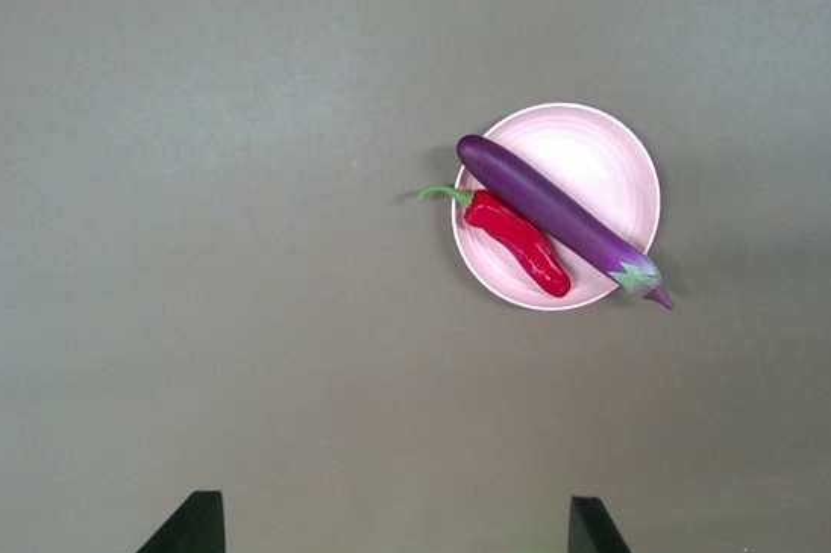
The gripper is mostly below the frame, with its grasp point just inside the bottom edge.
the red chili pepper vertical displacement from fingertip boresight, wrist camera - up by 4.7in
Gripper-view vertical move to the eggplant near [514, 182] - up
side shift to align with the eggplant - right by 3.3in
